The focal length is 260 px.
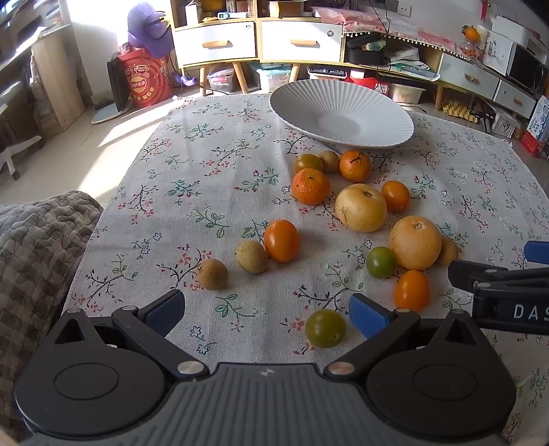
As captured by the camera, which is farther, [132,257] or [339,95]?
[339,95]

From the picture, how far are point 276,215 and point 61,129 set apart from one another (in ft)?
5.540

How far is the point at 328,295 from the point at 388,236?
0.087 metres

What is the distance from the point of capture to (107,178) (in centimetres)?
79.1

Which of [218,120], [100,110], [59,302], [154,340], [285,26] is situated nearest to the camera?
[154,340]

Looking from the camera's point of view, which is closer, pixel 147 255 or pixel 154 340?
pixel 154 340

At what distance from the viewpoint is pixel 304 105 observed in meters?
0.345

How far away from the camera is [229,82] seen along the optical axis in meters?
1.075

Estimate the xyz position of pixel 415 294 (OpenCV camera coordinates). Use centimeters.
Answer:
(11.4, 4.6, 16.8)

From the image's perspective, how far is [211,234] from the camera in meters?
0.226

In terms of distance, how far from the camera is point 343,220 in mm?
220

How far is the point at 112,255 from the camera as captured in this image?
0.212 metres

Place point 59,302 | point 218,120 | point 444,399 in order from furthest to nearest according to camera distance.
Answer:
point 218,120 > point 59,302 > point 444,399

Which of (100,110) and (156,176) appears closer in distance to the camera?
(156,176)

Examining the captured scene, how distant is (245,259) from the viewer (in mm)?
195

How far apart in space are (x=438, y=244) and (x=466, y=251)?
65 millimetres

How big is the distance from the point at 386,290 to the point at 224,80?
3.992 ft

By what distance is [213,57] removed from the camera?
0.925 meters

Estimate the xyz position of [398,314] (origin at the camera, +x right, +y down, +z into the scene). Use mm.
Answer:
(54, 32, 91)

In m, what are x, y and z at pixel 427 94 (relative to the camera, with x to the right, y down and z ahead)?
(0.947, -0.822, 1.113)

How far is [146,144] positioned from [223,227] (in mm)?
209

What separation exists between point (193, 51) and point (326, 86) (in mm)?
888

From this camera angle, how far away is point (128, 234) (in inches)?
8.89
